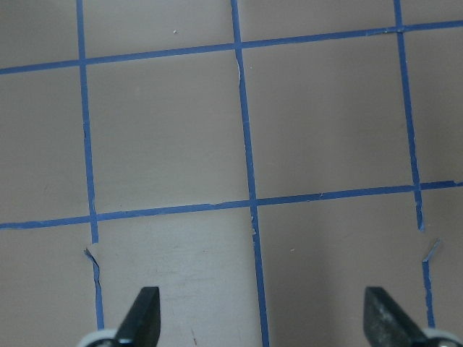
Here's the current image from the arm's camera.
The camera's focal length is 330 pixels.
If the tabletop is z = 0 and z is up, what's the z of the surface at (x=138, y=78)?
0.0 centimeters
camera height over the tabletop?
49.6 centimeters
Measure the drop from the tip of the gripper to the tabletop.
33.3 centimeters
